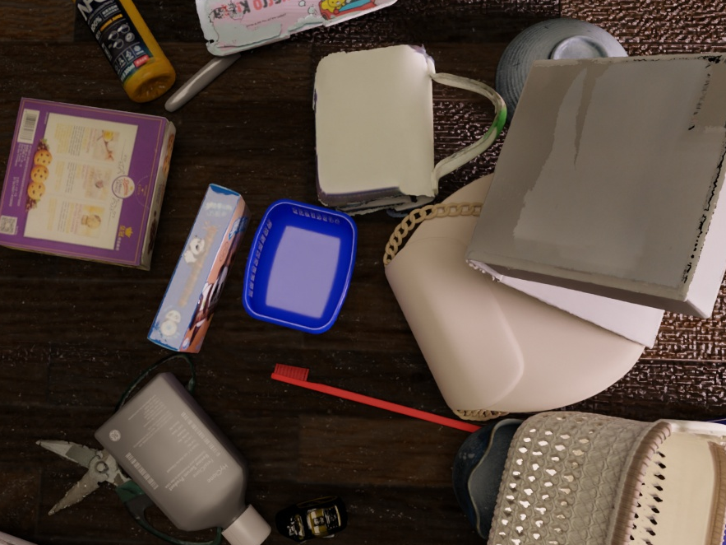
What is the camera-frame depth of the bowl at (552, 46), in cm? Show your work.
Edges: (495, 90), (604, 29)
Physical size across the view ≈ 11.9 cm
Apparent size = √((604 − 495)² + (90 − 29)²) = 125 px
Focal length ≈ 750 px
Distance from the camera = focal length × physical size / apparent size = 750 × 11.9 / 125 = 71.4 cm
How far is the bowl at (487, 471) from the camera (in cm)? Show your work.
Edges: (516, 418), (480, 536)
Physical size across the view ≈ 11.0 cm
Apparent size = √((516 − 480)² + (536 − 418)²) = 123 px
Distance from the camera = focal length × physical size / apparent size = 750 × 11.0 / 123 = 67.1 cm
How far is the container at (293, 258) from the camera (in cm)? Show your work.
Edges: (316, 205), (285, 327)
Physical size across the view ≈ 11.8 cm
Apparent size = √((316 − 285)² + (327 − 205)²) = 126 px
Distance from the camera = focal length × physical size / apparent size = 750 × 11.8 / 126 = 70.2 cm
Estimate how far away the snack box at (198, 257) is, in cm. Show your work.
Edges: (234, 191), (170, 349)
Physical size across the view ≈ 16.0 cm
Apparent size = √((234 − 170)² + (349 − 191)²) = 170 px
Distance from the camera = focal length × physical size / apparent size = 750 × 16.0 / 170 = 70.6 cm
